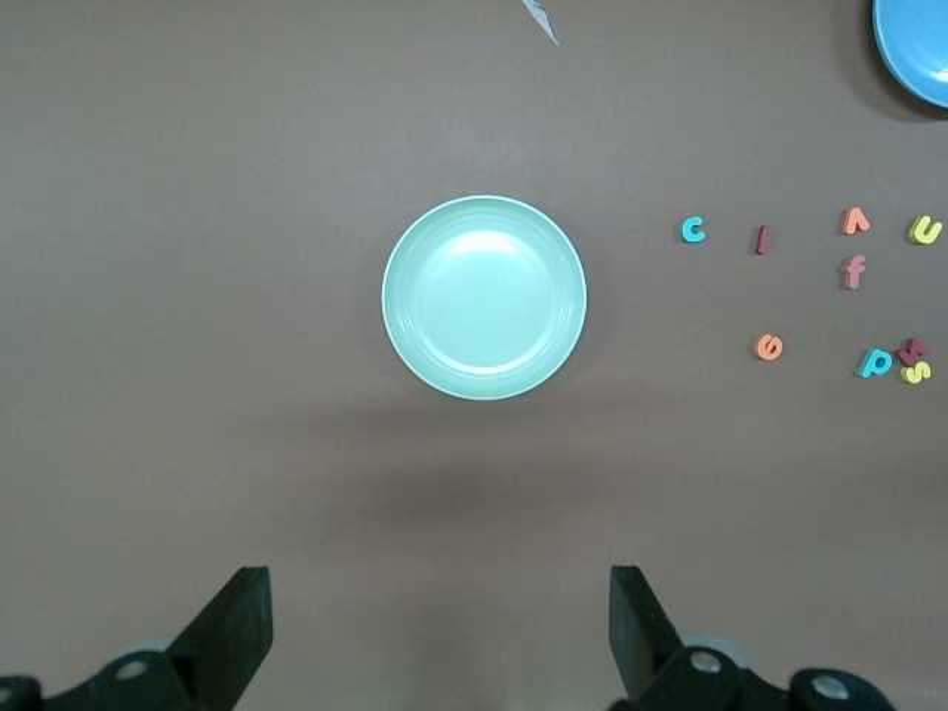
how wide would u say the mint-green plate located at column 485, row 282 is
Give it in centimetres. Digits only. 19.6
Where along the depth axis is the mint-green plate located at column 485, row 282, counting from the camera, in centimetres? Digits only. 57.0
